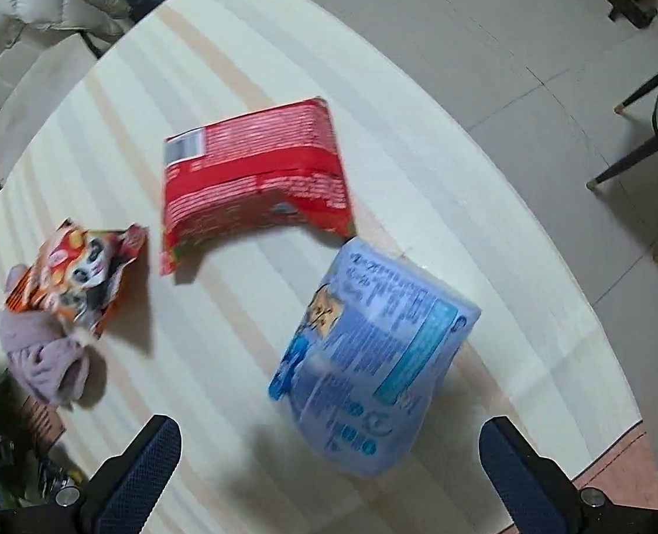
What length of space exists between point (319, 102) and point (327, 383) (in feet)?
0.462

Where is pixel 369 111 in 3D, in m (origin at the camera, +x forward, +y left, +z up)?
(0.188, -0.022, 0.088)

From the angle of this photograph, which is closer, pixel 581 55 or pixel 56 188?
pixel 56 188

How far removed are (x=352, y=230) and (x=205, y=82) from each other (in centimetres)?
14.2

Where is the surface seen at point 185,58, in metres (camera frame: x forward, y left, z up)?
(0.211, 0.099, 0.152)

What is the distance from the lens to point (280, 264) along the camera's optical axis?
0.188 meters

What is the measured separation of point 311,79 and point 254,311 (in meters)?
0.139

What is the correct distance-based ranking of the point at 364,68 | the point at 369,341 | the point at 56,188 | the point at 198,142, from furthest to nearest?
the point at 56,188
the point at 364,68
the point at 198,142
the point at 369,341

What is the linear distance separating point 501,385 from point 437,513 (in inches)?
3.26

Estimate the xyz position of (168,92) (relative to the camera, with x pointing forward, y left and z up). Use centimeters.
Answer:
(20.9, 10.7, 12.3)

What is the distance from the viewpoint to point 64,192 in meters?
0.218

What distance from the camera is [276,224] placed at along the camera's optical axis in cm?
18.9

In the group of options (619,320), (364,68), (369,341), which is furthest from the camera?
(619,320)

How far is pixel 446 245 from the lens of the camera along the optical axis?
177mm

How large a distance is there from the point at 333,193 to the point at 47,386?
0.206 m

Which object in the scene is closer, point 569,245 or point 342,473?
point 342,473

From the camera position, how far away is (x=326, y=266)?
184mm

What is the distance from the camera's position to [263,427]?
0.595 feet

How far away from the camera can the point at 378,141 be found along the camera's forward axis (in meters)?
0.186

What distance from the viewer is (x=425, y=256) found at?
0.178m

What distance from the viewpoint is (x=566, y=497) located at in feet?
0.190

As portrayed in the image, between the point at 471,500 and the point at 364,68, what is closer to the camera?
the point at 471,500

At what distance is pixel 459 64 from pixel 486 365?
3.493ft
